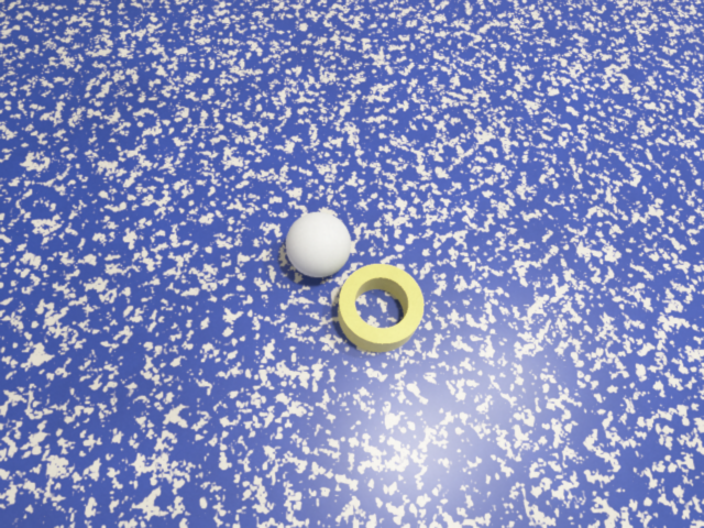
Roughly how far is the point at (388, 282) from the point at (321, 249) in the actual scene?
48mm
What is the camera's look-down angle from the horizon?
65°
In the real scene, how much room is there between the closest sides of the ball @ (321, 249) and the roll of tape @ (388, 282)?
8mm
